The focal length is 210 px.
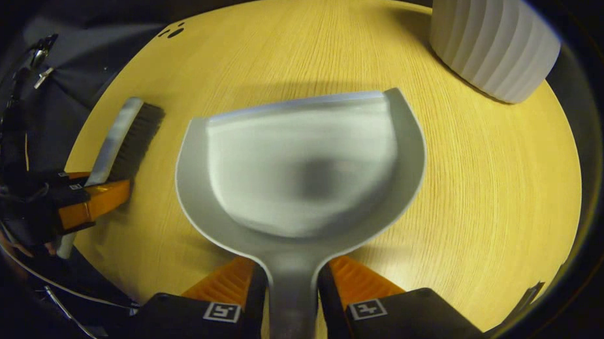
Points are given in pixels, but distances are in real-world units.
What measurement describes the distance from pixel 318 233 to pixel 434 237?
107 millimetres

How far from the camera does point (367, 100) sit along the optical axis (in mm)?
176

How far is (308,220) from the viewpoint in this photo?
15.6 centimetres

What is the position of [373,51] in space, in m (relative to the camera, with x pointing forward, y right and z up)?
(0.237, 0.104, 0.187)

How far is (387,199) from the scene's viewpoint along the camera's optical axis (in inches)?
5.76

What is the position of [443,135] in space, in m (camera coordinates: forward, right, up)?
(0.181, 0.151, 0.039)

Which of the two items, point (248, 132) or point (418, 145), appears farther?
point (248, 132)

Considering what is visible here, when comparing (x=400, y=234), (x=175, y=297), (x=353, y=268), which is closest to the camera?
(x=175, y=297)

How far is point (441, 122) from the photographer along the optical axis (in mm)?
186

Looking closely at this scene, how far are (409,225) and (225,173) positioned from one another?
0.17 meters

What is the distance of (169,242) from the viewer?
0.18 m

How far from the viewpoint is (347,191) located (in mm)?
162

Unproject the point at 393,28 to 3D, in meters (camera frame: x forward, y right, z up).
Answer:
(0.255, 0.167, 0.274)

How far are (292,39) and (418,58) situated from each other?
0.20 meters

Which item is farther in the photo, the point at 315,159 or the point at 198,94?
the point at 198,94

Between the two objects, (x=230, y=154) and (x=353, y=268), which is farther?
(x=230, y=154)

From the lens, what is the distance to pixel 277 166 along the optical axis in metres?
0.18

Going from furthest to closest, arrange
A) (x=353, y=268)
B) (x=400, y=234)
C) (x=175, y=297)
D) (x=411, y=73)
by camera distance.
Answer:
(x=411, y=73) > (x=400, y=234) > (x=353, y=268) > (x=175, y=297)

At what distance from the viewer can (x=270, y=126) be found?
0.615 feet

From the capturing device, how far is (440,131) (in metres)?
0.18

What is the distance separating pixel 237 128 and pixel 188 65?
0.799 feet

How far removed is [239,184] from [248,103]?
118mm

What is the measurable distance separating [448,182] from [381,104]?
0.11 metres
